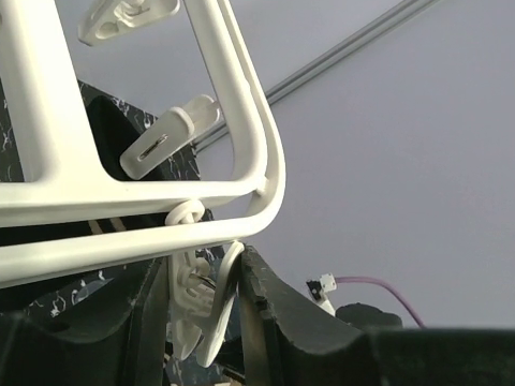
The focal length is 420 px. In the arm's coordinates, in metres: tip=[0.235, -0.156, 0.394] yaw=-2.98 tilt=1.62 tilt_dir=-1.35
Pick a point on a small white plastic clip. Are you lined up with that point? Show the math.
Small white plastic clip: at (201, 302)
Where the gripper would land if lowered straight down: (205, 256)
Offset right in the image ~ 0.000 m
Offset up in the image ~ -0.018 m
Image right, in the arm's axes = (cos(yaw), sin(yaw)) = (cos(-2.98), sin(-2.98)) = (-0.987, -0.161)
Image up, in the arm's axes = (-sin(yaw), cos(yaw)) = (0.161, -0.987)
Move = offset right * image right + offset up * image up = 0.000 * (-0.987, -0.161) + (-0.018) * (0.161, -0.987) = (-0.003, 0.018) m
New position = tip + move = (0.235, -0.156) + (-0.003, 0.018) = (0.232, -0.138) m
Distance to move = sqrt((-0.003)**2 + 0.018**2) = 0.018 m
Lined up (within 0.02 m)? 0.018 < 0.02, so yes
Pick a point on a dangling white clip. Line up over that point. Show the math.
Dangling white clip: at (179, 125)
Where the gripper would land if lowered straight down: (205, 256)
Offset right in the image ~ -0.023 m
Offset up in the image ~ 0.051 m
Image right, in the arm's axes = (cos(yaw), sin(yaw)) = (cos(-2.98), sin(-2.98)) = (-0.987, -0.161)
Image up, in the arm's axes = (-sin(yaw), cos(yaw)) = (0.161, -0.987)
Move = offset right * image right + offset up * image up = -0.023 * (-0.987, -0.161) + 0.051 * (0.161, -0.987) = (0.031, -0.047) m
New position = tip + move = (0.235, -0.156) + (0.031, -0.047) = (0.266, -0.203) m
Distance to move = sqrt(0.031**2 + (-0.047)**2) = 0.056 m
Lined up to begin with (within 0.02 m)? 0.056 >= 0.02, so no
